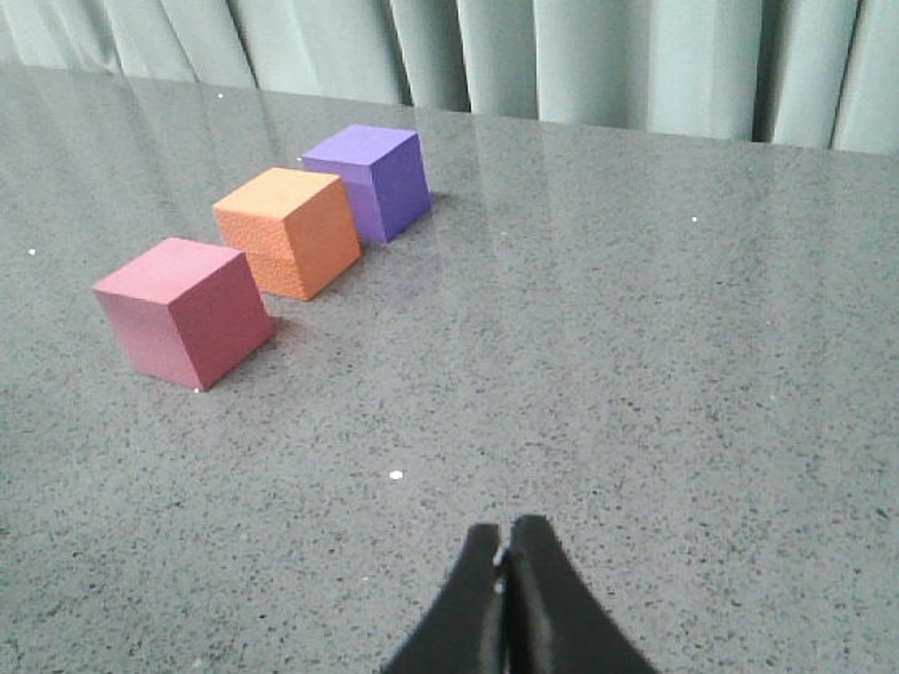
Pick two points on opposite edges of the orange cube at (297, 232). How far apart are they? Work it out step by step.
Actual span ≈ 8.5 cm
Opposite edges: (259, 175), (330, 282)
Span in pixels = √((330 - 259)² + (282 - 175)²) = 128 px
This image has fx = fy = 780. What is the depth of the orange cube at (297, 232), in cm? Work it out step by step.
Distance from the camera = focal length × actual span / span in pixels = 780 × 8.5 / 128 = 51.8 cm
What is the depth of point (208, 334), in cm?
43.8
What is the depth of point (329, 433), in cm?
40.5
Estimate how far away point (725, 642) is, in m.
0.288
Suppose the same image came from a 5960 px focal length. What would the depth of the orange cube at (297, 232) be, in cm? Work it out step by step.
Distance from the camera = focal length × actual span / span in pixels = 5960 × 8.5 / 128 = 395.8 cm
